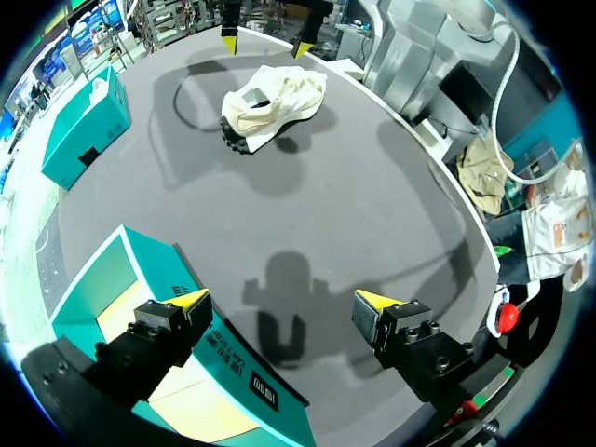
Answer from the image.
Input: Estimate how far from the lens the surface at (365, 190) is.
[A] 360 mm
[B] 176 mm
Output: [A]
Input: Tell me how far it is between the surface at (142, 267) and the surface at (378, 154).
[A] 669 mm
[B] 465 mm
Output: [B]
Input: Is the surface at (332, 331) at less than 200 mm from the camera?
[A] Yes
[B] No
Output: [B]
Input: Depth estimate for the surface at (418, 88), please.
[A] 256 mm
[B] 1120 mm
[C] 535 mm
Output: [C]
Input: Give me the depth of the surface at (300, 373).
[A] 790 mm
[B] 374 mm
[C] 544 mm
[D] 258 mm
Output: [D]
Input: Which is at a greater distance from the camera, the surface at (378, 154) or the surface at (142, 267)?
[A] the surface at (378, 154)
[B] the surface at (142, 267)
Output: [A]
